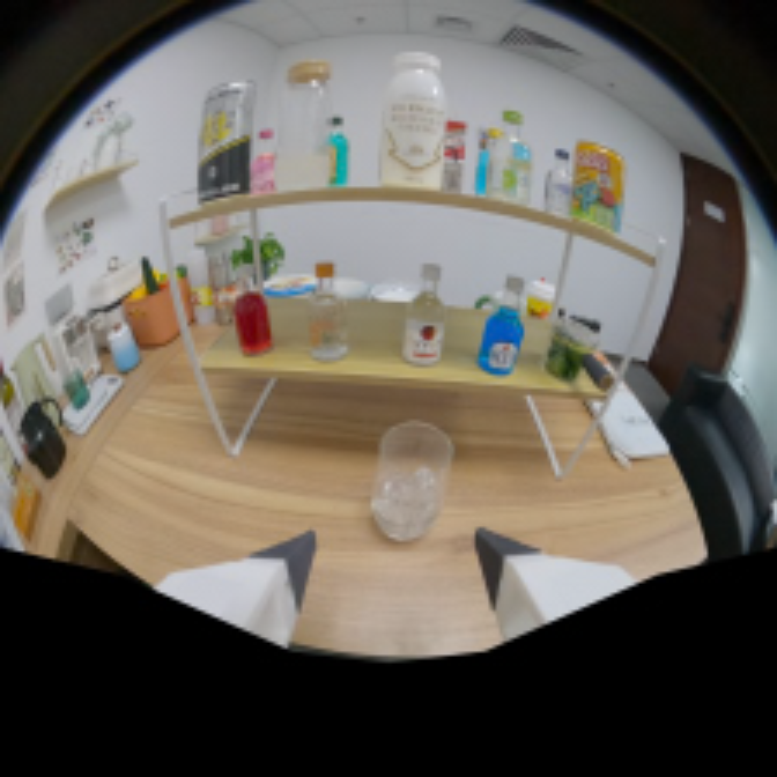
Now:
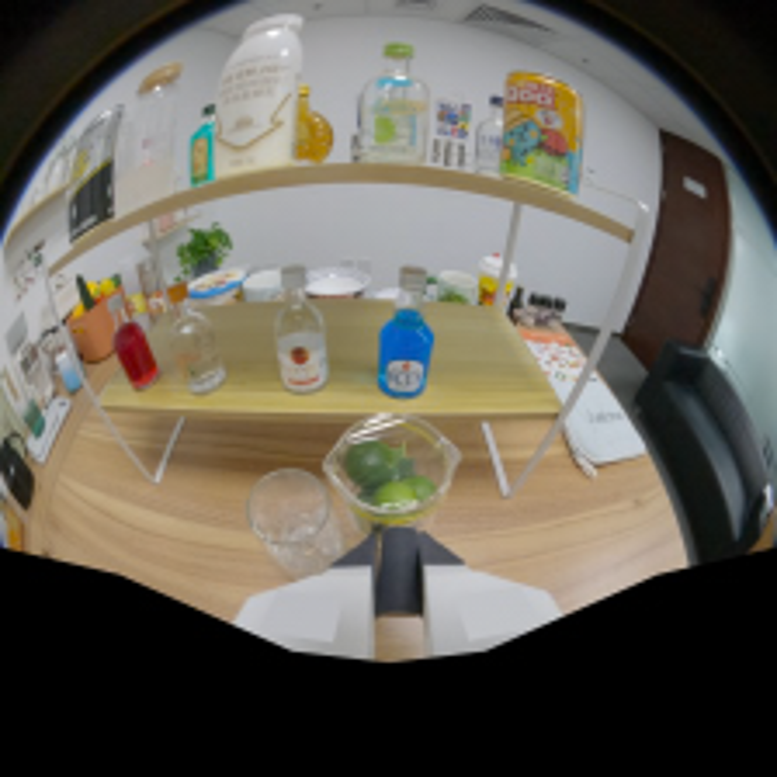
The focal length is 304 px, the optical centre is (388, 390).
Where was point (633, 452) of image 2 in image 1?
[659, 450]
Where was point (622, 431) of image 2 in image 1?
[650, 433]
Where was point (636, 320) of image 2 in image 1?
[660, 350]
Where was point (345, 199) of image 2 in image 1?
[391, 221]
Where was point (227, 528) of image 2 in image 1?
[314, 497]
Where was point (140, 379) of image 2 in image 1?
[254, 345]
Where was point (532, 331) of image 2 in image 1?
hidden
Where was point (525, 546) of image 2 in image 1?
[576, 518]
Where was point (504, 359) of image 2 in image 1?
hidden
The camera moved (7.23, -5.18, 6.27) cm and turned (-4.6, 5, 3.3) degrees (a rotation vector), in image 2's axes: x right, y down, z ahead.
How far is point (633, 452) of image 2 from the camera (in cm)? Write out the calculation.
Same point in image 1: (659, 450)
Lens distortion: too large to triangulate
Estimated depth ≈ 37.8 cm
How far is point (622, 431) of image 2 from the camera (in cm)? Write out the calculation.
Same point in image 1: (650, 433)
Lens distortion: too large to triangulate
Estimated depth ≈ 41.2 cm
